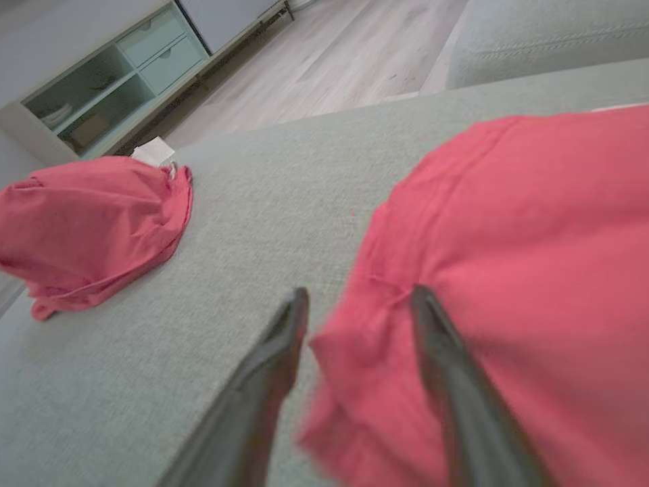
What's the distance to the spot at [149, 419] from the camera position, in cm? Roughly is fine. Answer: 17 cm
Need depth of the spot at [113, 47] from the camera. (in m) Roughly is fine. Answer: 1.77 m
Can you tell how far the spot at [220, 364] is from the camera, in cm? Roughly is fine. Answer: 17 cm
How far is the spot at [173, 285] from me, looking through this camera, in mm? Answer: 243 mm
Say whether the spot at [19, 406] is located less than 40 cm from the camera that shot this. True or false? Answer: True
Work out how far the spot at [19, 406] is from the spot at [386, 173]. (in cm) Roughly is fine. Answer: 30 cm
